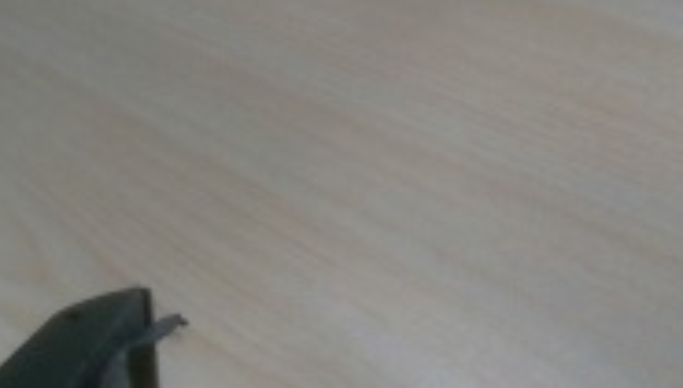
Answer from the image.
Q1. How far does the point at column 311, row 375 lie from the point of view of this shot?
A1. 15.4 cm

